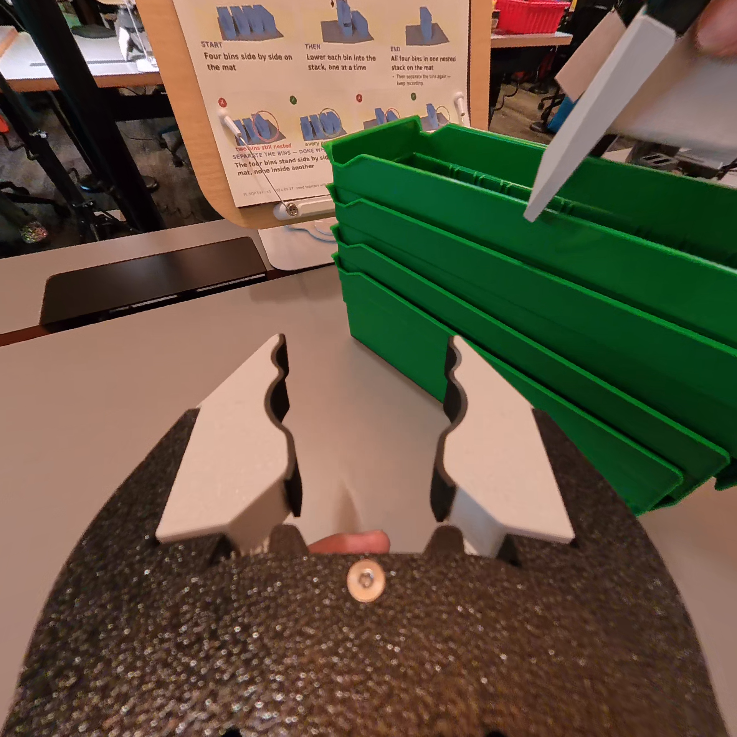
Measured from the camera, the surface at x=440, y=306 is 0.220 meters away.
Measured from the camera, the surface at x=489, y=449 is 0.078 meters away.
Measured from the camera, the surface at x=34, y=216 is 1.628 meters away.
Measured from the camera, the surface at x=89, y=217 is 1.226 meters away.
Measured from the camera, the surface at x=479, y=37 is 0.339 meters away.
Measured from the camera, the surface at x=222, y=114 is 0.276 meters away.
